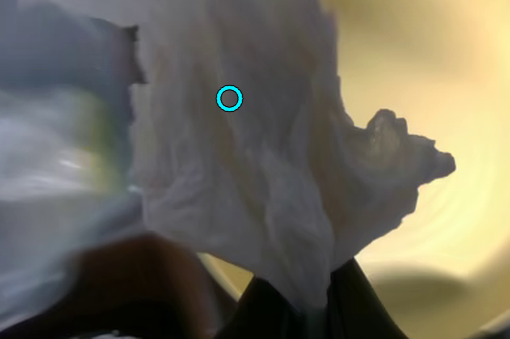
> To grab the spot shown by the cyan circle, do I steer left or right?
left
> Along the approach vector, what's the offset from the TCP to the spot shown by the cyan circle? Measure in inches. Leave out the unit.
0.4
